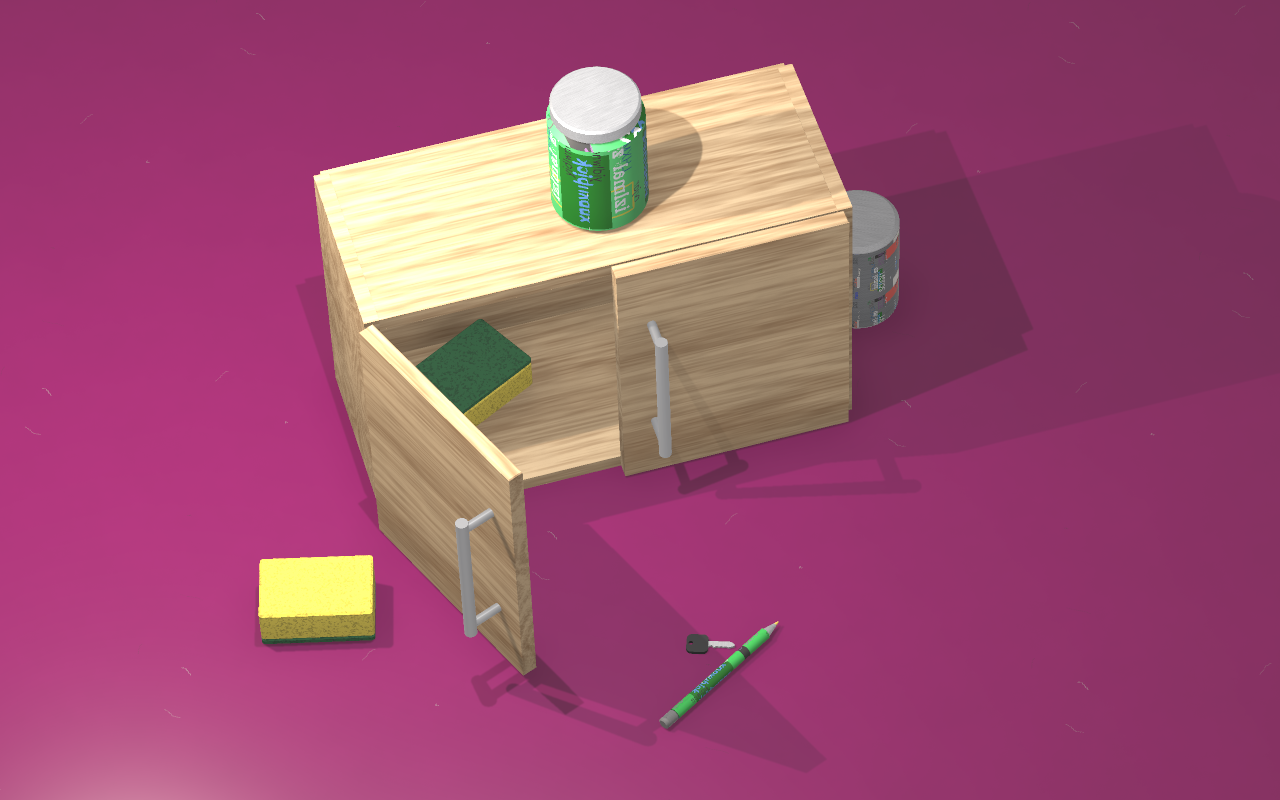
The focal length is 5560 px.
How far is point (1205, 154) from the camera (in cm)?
506.3
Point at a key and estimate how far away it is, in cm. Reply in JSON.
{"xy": [703, 644], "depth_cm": 472.4}
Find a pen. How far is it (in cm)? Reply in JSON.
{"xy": [717, 676], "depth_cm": 469.4}
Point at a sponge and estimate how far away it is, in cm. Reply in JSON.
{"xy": [317, 599], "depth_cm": 471.9}
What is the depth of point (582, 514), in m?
4.820
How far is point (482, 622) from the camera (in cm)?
466.2
